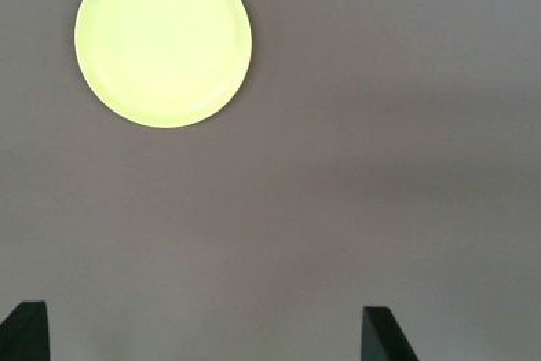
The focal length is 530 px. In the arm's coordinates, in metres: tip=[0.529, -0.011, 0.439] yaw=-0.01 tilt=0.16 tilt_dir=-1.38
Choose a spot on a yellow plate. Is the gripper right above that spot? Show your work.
Yellow plate: pixel (161, 32)
Where the gripper would land: (218, 70)
Offset right in the picture ≈ -0.060 m
Offset up in the picture ≈ 0.042 m
Picture right, in the arm's axes = (cos(yaw), sin(yaw)) = (cos(-0.01), sin(-0.01)) = (1.000, -0.010)
Picture up, in the arm's axes = (-sin(yaw), cos(yaw)) = (0.010, 1.000)
Move = offset right × picture right + offset up × picture up = -0.060 × (1.000, -0.010) + 0.042 × (0.010, 1.000) = (-0.060, 0.043) m
New position = tip + move = (0.529, -0.011) + (-0.060, 0.043) = (0.469, 0.032) m
Distance to move = √((-0.060)² + 0.043²) = 0.074 m
Lined up (within 0.02 m)? 0.074 ≥ 0.02, so no
